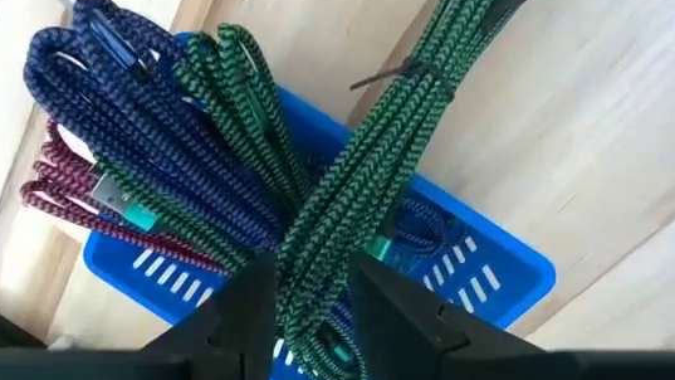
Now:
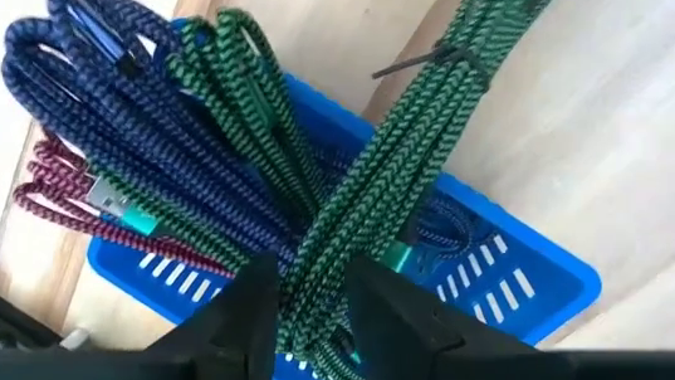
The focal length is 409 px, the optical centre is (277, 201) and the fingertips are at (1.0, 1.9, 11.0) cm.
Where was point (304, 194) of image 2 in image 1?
[292, 193]
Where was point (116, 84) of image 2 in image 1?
[128, 88]
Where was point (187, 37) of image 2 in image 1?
[192, 48]
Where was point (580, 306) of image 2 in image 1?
[538, 296]
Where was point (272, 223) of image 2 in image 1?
[263, 218]
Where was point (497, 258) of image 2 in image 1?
[467, 257]
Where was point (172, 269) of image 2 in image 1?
[165, 269]
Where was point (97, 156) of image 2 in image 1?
[106, 154]
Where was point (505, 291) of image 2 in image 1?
[475, 286]
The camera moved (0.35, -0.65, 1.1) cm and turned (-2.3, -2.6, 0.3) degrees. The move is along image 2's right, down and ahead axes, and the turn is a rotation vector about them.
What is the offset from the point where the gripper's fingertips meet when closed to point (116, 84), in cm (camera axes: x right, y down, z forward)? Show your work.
Match in image 1: (128, 88)
Lens distortion: small
With the camera's turn undone = (128, 88) rotated by (2.3, 2.6, -0.3) degrees = (146, 73)
Shift in x = 146 − 116 = 30 px
Pixels from centre = 146 − 277 = -131 px
Depth = (focal length × move right − pixels from centre × move ahead) / shift = (409 × 0.35 − (-131) × 1.1) / 30 = (143.15 − (-144.1)) / 30 = 287.25 / 30 = 9.6 cm
Right of the camera = (x − centre x) × depth / focal length = (116 − 277) × 9.6 / 409 = -3.8 cm
Down from the camera = (y − centre y) × depth / focal length = (84 − 201) × 9.6 / 409 = -2.7 cm
Offset = (right, down, depth) − fingertips = (-3.8, -2.7, 9.6) − (1.0, 1.9, 11.0) = (-4.8, -4.6, -1.4) cm
Would the fingertips close on that exact spot? no
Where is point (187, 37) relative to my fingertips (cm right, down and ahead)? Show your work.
Match in image 1: (192, 48)
Lens distortion: small
With the camera's turn undone = (192, 48) rotated by (2.3, 2.6, -0.3) degrees = (209, 31)
Shift in x = 209 − 187 = 22 px
Pixels from centre = 209 − 277 = -68 px
Depth = (focal length × move right − pixels from centre × move ahead) / shift = (409 × 0.35 − (-68) × 1.1) / 22 = (143.15 − (-74.8)) / 22 = 217.95 / 22 = 9.9 cm
Right of the camera = (x − centre x) × depth / focal length = (187 − 277) × 9.9 / 409 = -2.2 cm
Down from the camera = (y − centre y) × depth / focal length = (37 − 201) × 9.9 / 409 = -4.0 cm
Offset = (right, down, depth) − fingertips = (-2.2, -4.0, 9.9) − (1.0, 1.9, 11.0) = (-3.2, -5.9, -1.1) cm
Would the fingertips close on that exact spot? no
